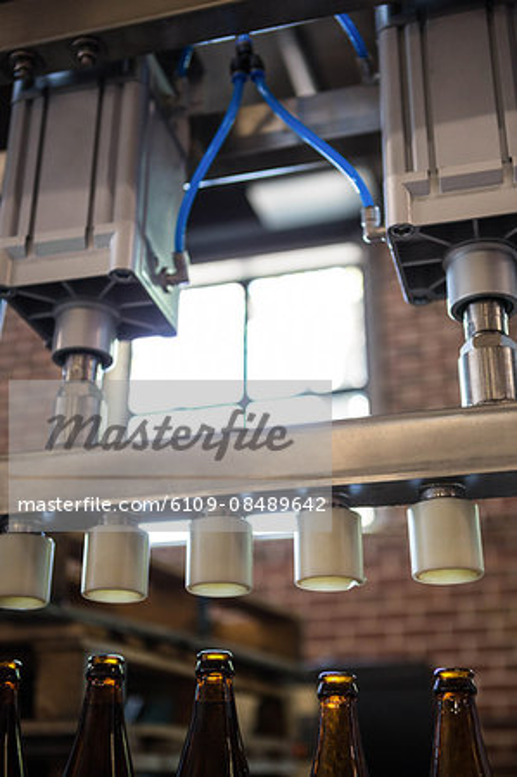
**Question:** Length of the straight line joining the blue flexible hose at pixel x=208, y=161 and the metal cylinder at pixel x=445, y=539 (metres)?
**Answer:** 0.342m

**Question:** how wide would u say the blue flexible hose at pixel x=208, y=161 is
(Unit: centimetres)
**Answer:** 0.8cm

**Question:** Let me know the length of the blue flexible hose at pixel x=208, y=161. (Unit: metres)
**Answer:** 0.139m

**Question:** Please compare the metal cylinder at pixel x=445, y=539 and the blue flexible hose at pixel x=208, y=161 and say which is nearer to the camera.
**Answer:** The metal cylinder

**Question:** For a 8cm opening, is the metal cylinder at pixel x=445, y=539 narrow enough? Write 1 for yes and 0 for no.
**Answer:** 1

